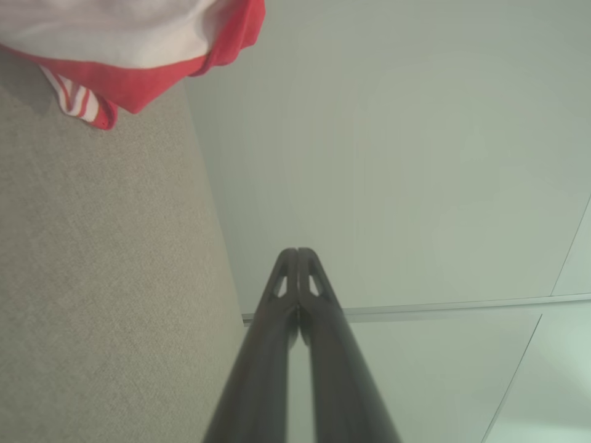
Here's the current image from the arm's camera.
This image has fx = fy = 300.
Operator: distance from camera to point <173, 241>?
[A] 19.5 inches
[B] 11.2 inches
[C] 33.9 inches
Robot: B
Operator: distance from camera to point <377, 117>?
[A] 12.6 inches
[B] 23.5 inches
[C] 6.7 inches
Robot: B
Operator: distance from camera to point <179, 404>?
[A] 11.1 inches
[B] 4.6 inches
[C] 17.3 inches
[D] 7.2 inches
Robot: A
Operator: distance from camera to point <180, 302>?
[A] 6.5 inches
[B] 11.4 inches
Robot: B
Operator: distance from camera to point <221, 296>?
[A] 16.9 inches
[B] 30.4 inches
[C] 9.5 inches
Robot: A
Operator: distance from camera to point <167, 114>?
[A] 11.7 inches
[B] 23.4 inches
Robot: A
Operator: Can you estimate how far point <321, 129> is from point <221, 296>?
[A] 31.4 inches
[B] 3.6 inches
[C] 15.3 inches
[D] 7.4 inches
Robot: C
Operator: Point <321, 129> — depth?
[A] 102.8 inches
[B] 50.3 inches
[C] 24.6 inches
Robot: C
